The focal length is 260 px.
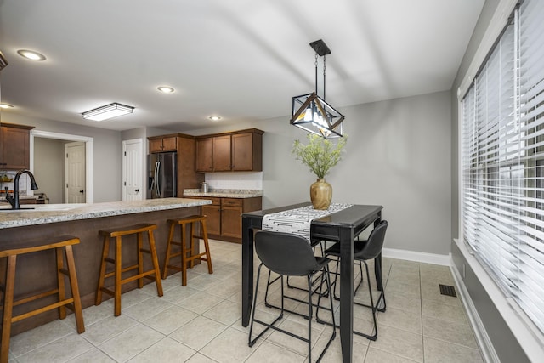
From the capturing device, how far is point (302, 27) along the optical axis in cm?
218

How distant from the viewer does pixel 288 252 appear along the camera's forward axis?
1.69 meters

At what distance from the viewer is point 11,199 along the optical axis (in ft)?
8.05

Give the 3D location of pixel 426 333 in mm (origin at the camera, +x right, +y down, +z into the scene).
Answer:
(1215, 1198, 2051)

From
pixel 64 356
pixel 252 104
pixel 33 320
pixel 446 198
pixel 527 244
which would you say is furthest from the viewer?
pixel 252 104

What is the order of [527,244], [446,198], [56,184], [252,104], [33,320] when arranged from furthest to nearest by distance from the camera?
1. [56,184]
2. [252,104]
3. [446,198]
4. [33,320]
5. [527,244]

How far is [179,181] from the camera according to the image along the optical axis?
556 cm

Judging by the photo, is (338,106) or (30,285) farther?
(338,106)

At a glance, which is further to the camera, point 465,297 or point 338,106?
point 338,106

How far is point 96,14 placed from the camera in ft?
6.61

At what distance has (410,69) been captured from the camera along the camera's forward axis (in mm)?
2973

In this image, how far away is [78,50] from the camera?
2.55 meters

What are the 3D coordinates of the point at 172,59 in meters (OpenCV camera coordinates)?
(-1.05, -1.29, 2.76)

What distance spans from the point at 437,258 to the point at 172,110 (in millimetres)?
4898

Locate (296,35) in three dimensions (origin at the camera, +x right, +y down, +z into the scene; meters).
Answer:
(0.21, -1.29, 2.29)

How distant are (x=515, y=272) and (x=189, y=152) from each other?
5.51 meters

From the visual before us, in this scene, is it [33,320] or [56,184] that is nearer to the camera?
[33,320]

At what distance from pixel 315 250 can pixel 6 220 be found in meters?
3.90

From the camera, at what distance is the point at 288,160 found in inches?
196

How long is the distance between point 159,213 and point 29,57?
2.05 m

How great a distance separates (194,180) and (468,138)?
16.4 ft

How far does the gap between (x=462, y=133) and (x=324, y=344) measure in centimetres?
261

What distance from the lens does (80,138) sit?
575 centimetres
